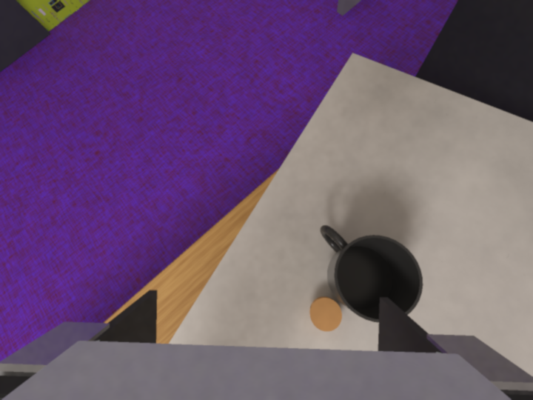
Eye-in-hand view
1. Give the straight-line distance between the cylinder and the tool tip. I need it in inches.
10.8 inches
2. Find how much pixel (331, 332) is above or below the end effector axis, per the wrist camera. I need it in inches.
5.2 inches down
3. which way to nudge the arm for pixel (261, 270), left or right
left
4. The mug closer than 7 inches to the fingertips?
no
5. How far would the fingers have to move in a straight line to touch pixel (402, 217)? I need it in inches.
13.6 inches
